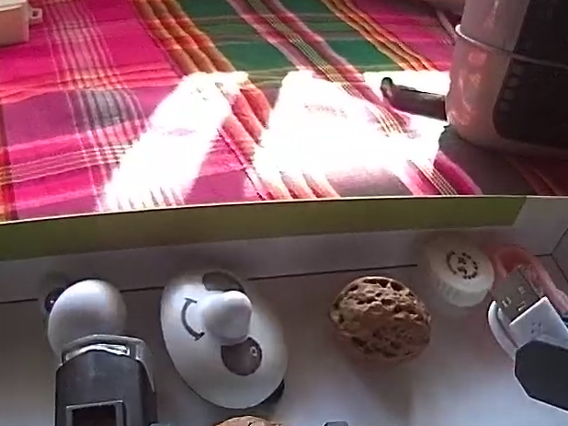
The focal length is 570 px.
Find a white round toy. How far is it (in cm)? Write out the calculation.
Position in the image: (224, 337)
Endpoints: (186, 273), (261, 404)
Size in pixels = sqrt((261 - 186)^2 + (404 - 273)^2) = 151 px
True size: about 4.3 cm
Distance from the camera = focal length * true size / size in pixels = 570 * 4.3 / 151 = 16.2 cm
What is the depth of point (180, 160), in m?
0.234
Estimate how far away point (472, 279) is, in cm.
18.6
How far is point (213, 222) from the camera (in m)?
0.171
